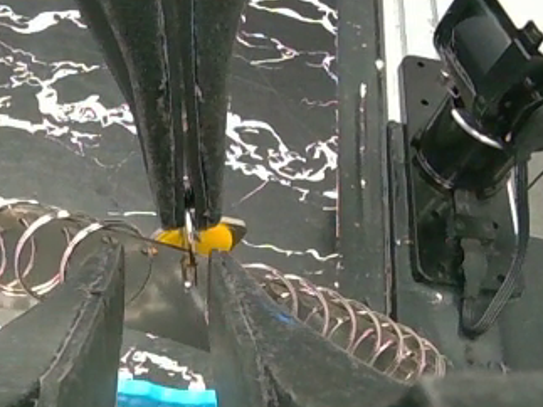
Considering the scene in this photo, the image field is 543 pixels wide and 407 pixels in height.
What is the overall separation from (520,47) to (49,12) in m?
0.337

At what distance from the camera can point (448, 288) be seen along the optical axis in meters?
0.441

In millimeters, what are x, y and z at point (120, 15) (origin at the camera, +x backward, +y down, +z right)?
(-111, -33, -26)

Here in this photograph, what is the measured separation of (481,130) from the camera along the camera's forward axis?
0.415m

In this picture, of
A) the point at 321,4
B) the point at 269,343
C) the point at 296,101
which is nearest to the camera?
the point at 269,343

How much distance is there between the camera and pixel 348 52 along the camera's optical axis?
0.550 m

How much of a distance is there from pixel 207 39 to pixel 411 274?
0.346 metres

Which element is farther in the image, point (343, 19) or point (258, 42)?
point (343, 19)

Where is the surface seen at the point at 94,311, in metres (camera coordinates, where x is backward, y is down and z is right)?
(-0.100, 0.017, -0.027)

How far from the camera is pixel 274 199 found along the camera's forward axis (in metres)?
0.446

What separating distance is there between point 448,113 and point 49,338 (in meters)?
0.392

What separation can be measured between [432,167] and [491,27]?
0.121 meters

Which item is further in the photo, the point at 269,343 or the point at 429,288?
the point at 429,288

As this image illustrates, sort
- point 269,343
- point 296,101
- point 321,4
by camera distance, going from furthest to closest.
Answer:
1. point 321,4
2. point 296,101
3. point 269,343

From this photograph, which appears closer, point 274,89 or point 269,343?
point 269,343

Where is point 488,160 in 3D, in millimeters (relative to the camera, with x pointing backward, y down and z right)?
(-445, -28, 137)

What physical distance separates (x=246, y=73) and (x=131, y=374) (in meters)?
0.248

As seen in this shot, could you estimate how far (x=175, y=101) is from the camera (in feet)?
0.410

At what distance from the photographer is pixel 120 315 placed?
0.455 feet

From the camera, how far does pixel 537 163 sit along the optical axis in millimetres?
520

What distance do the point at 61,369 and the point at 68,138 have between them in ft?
1.248

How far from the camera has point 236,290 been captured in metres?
0.112

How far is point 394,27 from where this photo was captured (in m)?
0.571
